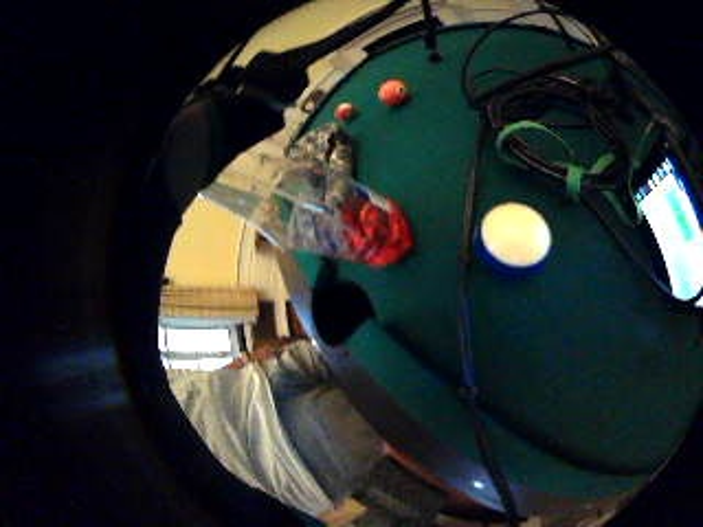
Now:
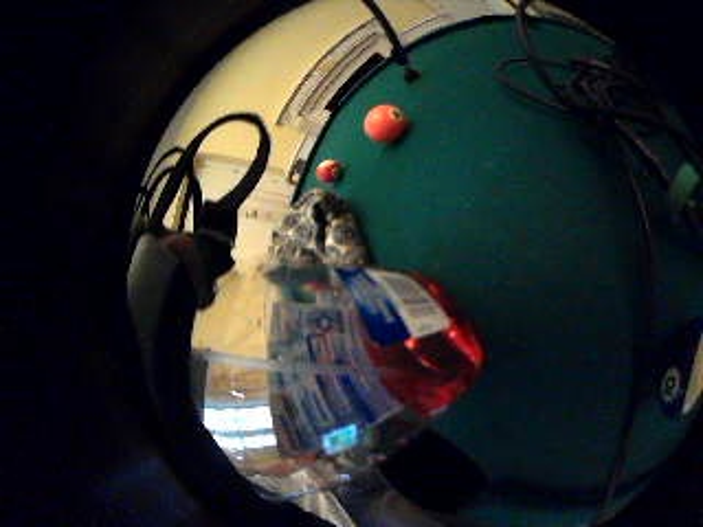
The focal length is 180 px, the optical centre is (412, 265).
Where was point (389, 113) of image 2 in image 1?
[397, 88]
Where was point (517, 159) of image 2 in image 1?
[444, 132]
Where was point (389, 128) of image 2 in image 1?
[394, 96]
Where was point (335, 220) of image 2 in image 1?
[340, 145]
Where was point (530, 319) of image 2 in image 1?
[416, 204]
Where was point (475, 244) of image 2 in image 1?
[407, 169]
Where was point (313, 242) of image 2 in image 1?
[323, 154]
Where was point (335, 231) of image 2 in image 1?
[338, 152]
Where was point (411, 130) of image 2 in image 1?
[409, 101]
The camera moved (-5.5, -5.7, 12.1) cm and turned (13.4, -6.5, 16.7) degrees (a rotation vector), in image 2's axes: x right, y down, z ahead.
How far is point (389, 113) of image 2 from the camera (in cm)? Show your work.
Same point in image 1: (397, 88)
Lens distortion: too large to triangulate
Depth ≈ 17.4 cm
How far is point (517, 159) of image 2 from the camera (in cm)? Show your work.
Same point in image 1: (444, 132)
Lens distortion: too large to triangulate
Depth ≈ 9.9 cm
